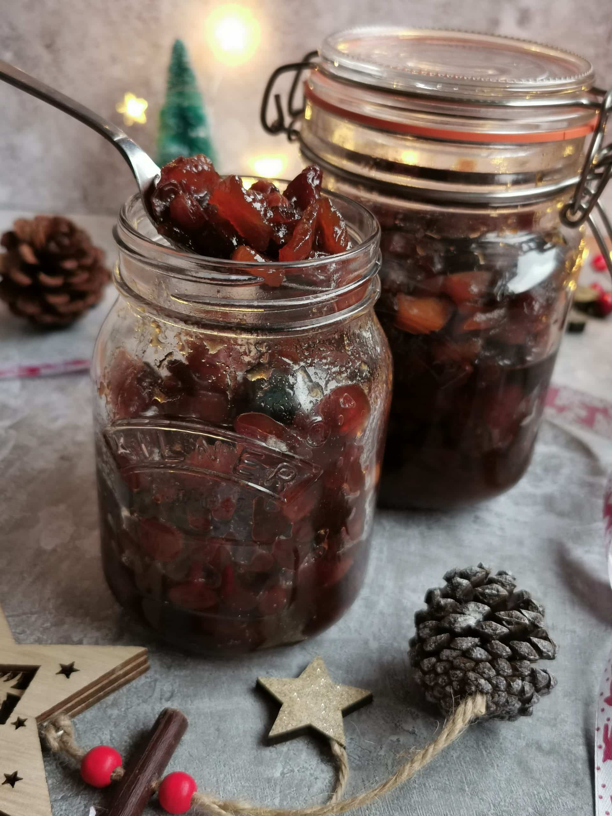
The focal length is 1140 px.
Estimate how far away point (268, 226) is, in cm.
32.9
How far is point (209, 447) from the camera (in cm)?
33.0
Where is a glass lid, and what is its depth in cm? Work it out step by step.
Location: (453, 63)
Opposite edges: (321, 51), (592, 73)
Size in the image = sqrt((592 - 321)^2 + (73 - 51)^2) = 272 px
Physical size ≈ 9.7 cm
Distance from the camera = focal length * physical size / size in the image = 1140 * 9.7 / 272 = 40.7 cm
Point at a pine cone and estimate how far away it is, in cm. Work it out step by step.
Location: (481, 644)
Opposite edges: (444, 577), (530, 712)
Size in the image = sqrt((530 - 444)^2 + (712 - 577)^2) = 160 px
Physical size ≈ 4.9 cm
Distance from the camera = focal length * physical size / size in the image = 1140 * 4.9 / 160 = 34.9 cm
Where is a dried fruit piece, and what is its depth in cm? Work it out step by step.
Location: (243, 210)
Opposite edges: (219, 181), (268, 243)
Size in the image = sqrt((268 - 219)^2 + (243 - 181)^2) = 79 px
Physical size ≈ 2.3 cm
Distance from the camera = focal length * physical size / size in the image = 1140 * 2.3 / 79 = 33.2 cm
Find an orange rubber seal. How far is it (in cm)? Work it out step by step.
Location: (454, 134)
Opposite edges: (304, 95), (591, 131)
Size in the image = sqrt((591 - 304)^2 + (131 - 95)^2) = 289 px
Physical size ≈ 9.4 cm
Distance from the camera = focal length * physical size / size in the image = 1140 * 9.4 / 289 = 37.1 cm
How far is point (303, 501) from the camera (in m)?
0.34
